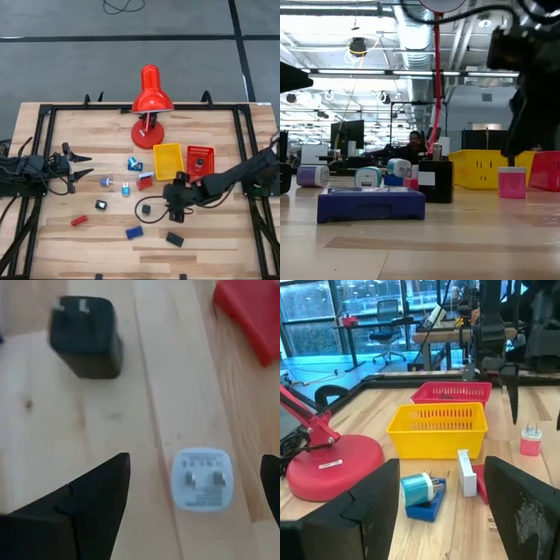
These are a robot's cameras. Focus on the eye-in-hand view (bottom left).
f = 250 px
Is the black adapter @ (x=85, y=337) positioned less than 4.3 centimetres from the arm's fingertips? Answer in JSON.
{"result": false}
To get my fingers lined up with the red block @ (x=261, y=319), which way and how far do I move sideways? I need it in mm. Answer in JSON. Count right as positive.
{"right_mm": 44}
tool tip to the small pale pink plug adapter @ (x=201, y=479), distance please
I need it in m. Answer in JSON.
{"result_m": 0.014}
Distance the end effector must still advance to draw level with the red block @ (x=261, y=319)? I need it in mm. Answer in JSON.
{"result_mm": 74}
